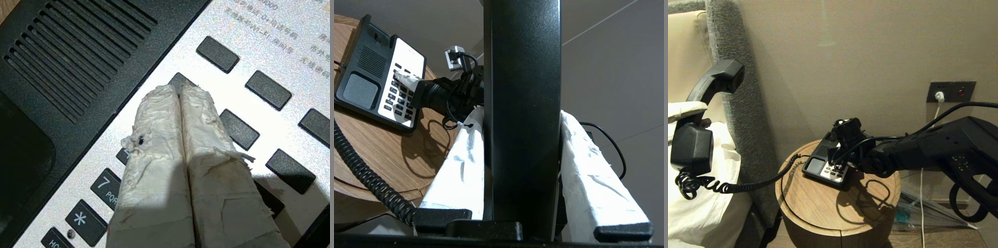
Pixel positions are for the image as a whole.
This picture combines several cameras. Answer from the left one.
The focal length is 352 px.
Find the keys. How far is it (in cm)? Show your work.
Location: (269, 89)
Endpoints: (251, 77), (286, 103)
Size in pixels = √((286 − 251)² + (103 − 77)²) = 44 px
Actual size ≈ 1.5 cm
Depth = focal length × actual size / size in pixels = 352 × 1.5 / 44 = 12.0 cm
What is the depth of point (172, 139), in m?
0.096
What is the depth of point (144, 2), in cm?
14.2
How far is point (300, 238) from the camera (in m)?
0.113
